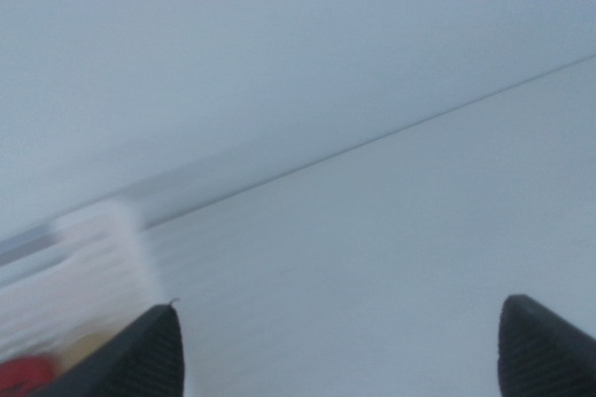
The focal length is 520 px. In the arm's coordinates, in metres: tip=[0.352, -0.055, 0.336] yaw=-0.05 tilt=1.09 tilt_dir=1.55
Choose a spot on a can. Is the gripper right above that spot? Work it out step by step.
Can: pixel (17, 379)
Spot straight below the gripper: below the picture
Error right in the picture ~ -0.277 m
Error up in the picture ~ 0.122 m
Picture right, in the arm's axes = (cos(yaw), sin(yaw)) = (cos(-0.05), sin(-0.05)) = (0.999, -0.050)
Picture up, in the arm's axes = (-sin(yaw), cos(yaw)) = (0.050, 0.999)
Move = error right * picture right + error up * picture up = -0.277 * (0.999, -0.050) + 0.122 * (0.050, 0.999) = (-0.271, 0.136) m
Target = tip + move = (0.352, -0.055) + (-0.271, 0.136) = (0.081, 0.081) m
Length of the move = sqrt((-0.271)**2 + 0.136**2) = 0.303 m
Lined up (within 0.02 m)? 0.303 >= 0.02, so no
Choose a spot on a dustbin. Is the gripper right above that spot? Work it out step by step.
Dustbin: pixel (105, 248)
Spot straight below the gripper: below the picture
Error right in the picture ~ -0.221 m
Error up in the picture ~ 0.232 m
Picture right, in the arm's axes = (cos(yaw), sin(yaw)) = (cos(-0.05), sin(-0.05)) = (0.999, -0.050)
Picture up, in the arm's axes = (-sin(yaw), cos(yaw)) = (0.050, 0.999)
Move = error right * picture right + error up * picture up = -0.221 * (0.999, -0.050) + 0.232 * (0.050, 0.999) = (-0.209, 0.243) m
Target = tip + move = (0.352, -0.055) + (-0.209, 0.243) = (0.143, 0.188) m
Length of the move = sqrt((-0.209)**2 + 0.243**2) = 0.321 m
Lined up (within 0.02 m)? 0.321 >= 0.02, so no
